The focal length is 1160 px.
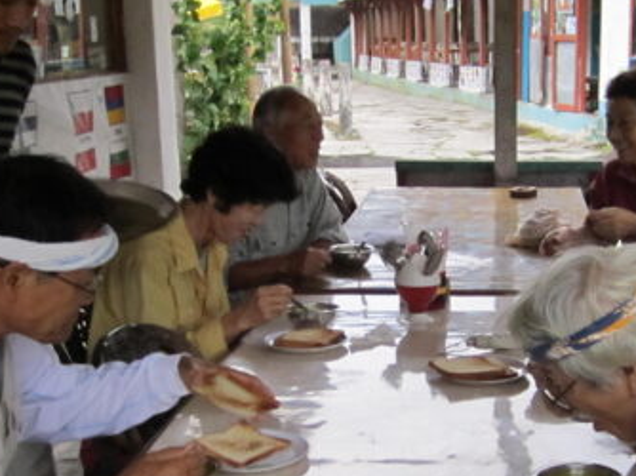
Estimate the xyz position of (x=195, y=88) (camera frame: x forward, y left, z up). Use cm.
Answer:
(1025, 105, 128)

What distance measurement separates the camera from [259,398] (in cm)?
236

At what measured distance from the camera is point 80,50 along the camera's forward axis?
17.9 feet

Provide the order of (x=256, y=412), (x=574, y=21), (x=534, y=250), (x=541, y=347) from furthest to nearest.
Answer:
(x=574, y=21)
(x=534, y=250)
(x=256, y=412)
(x=541, y=347)

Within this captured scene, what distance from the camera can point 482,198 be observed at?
5.67 m

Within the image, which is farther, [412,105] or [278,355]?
[412,105]

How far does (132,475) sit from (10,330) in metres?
0.29

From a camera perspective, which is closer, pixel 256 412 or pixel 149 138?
pixel 256 412

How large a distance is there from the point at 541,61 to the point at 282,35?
26.4 feet

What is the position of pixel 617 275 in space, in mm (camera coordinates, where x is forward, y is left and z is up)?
(1670, -437, -54)

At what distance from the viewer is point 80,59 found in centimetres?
546

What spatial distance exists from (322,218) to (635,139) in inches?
47.7

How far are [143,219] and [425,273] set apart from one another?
83cm

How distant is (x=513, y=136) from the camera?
643 centimetres

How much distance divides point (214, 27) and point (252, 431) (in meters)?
8.50

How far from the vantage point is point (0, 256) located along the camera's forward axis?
5.64 feet

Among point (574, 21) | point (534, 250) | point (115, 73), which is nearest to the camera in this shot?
point (534, 250)

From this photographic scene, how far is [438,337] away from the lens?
3.03m

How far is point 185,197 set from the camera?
10.5 feet

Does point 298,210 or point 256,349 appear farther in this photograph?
point 298,210

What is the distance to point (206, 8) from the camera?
405 inches

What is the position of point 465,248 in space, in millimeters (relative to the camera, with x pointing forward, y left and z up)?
(4389, -561, -40)

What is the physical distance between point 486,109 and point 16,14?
20.8 m
